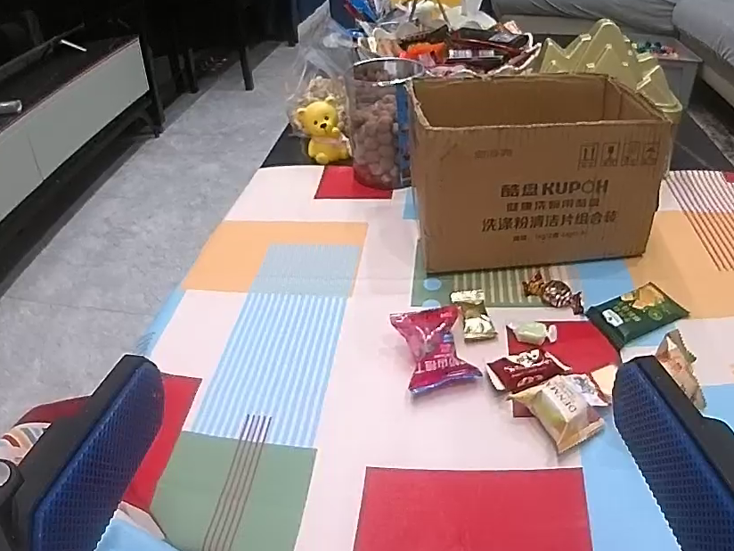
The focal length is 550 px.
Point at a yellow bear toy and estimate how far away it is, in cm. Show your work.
Position in the image: (317, 119)
Endpoints: (312, 102), (332, 163)
Size in pixels = √((332 - 312)² + (163 - 102)²) = 64 px
Actual size ≈ 8.7 cm
Depth = focal length × actual size / size in pixels = 550 × 8.7 / 64 = 74.8 cm
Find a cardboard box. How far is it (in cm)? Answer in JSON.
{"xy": [530, 171], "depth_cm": 46.3}
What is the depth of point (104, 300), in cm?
114.0
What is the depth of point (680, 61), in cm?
173.4
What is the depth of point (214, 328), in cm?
47.9
